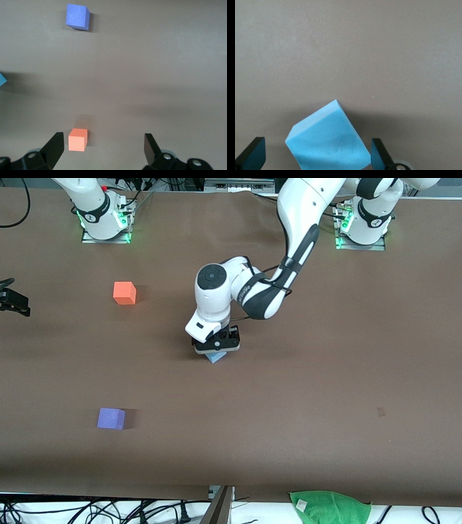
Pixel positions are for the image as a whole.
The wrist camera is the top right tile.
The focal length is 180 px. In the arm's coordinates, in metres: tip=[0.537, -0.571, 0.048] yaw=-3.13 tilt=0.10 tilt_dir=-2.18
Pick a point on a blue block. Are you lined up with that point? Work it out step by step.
Blue block: at (328, 146)
Where the gripper would land: (318, 141)
Error right in the picture ≈ 0.009 m
Error up in the picture ≈ -0.001 m
Picture right, in the arm's axes = (cos(yaw), sin(yaw)) = (cos(-3.13), sin(-3.13)) = (-1.000, -0.012)
Picture up, in the arm's axes = (-sin(yaw), cos(yaw)) = (0.012, -1.000)
Move = error right * picture right + error up * picture up = 0.009 * (-1.000, -0.012) + (-0.001) * (0.012, -1.000) = (-0.009, 0.001) m
New position = tip + move = (0.537, -0.571) + (-0.009, 0.001) = (0.528, -0.570) m
Distance to move = sqrt((-0.009)^2 + 0.001^2) = 0.009 m
Lined up (within 0.02 m)? 0.009 < 0.02, so yes
